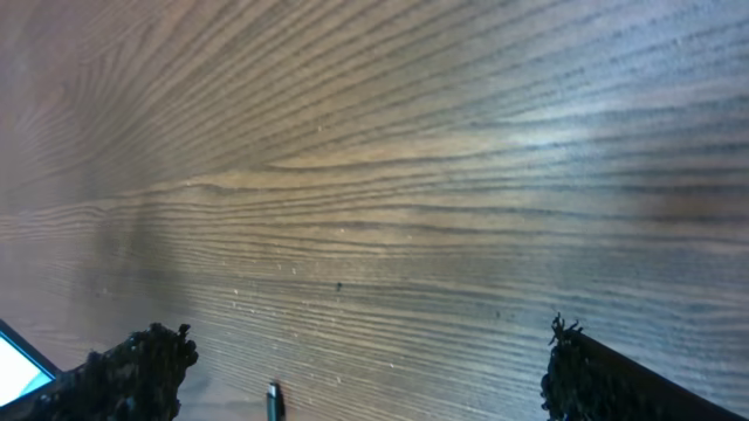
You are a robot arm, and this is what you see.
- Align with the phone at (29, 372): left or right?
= left
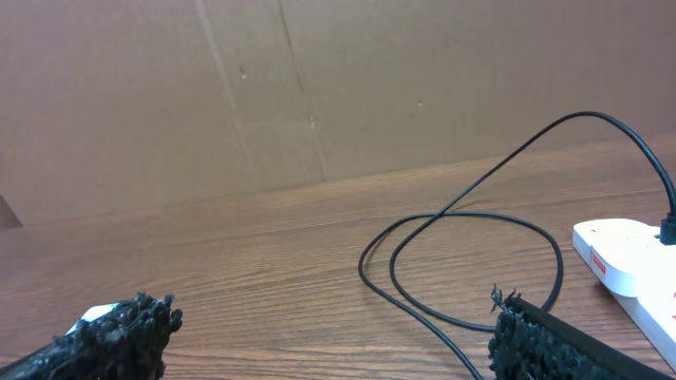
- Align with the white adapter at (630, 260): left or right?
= right
